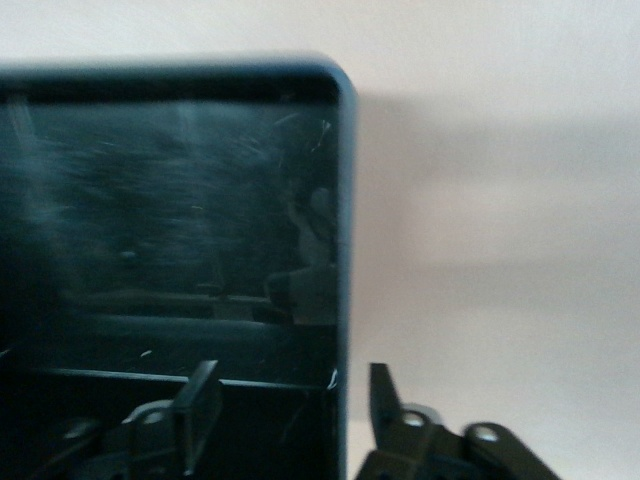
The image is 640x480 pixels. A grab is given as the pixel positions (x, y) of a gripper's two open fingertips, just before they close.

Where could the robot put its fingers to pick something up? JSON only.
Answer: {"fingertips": [[283, 44], [285, 95]]}

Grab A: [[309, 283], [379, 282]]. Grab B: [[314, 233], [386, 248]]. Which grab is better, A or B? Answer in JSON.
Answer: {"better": "A", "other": "slips"}

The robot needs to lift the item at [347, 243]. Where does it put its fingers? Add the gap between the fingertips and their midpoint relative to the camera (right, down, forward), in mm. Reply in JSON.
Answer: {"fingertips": [[308, 267], [378, 281]], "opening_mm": 48, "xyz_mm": [14, 22, 264]}

